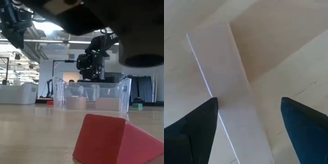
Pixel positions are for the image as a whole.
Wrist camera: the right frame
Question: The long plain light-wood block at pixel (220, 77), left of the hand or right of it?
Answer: Left

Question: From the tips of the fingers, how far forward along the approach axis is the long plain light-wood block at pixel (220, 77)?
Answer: 13 mm

